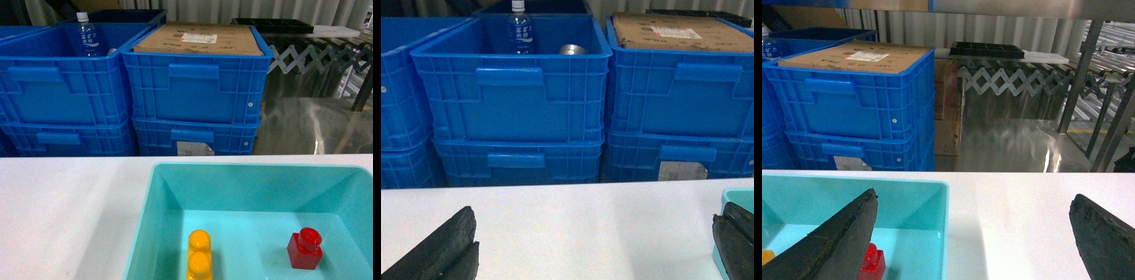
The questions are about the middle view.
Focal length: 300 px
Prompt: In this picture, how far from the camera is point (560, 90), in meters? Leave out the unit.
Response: 0.482

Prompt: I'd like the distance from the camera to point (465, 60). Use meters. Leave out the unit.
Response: 0.455

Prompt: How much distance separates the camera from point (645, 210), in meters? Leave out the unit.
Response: 0.457

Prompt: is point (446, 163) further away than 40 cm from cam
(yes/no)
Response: yes

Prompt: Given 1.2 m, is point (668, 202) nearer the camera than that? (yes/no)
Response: yes

